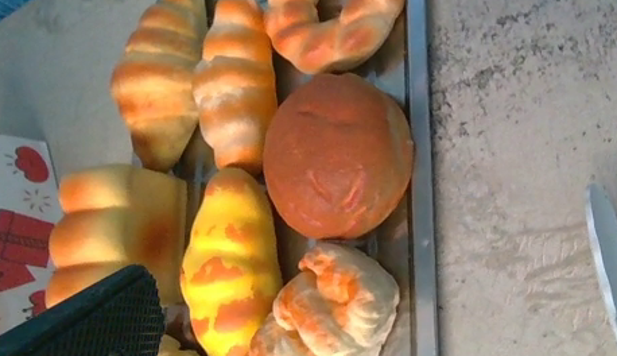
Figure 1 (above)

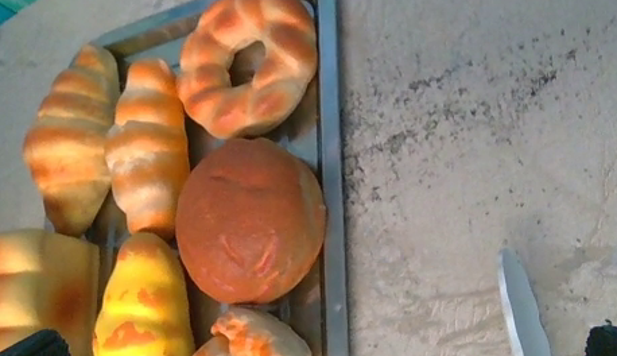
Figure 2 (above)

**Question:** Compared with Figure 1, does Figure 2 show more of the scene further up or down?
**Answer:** up

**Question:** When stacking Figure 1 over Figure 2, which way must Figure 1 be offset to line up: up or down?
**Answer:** down

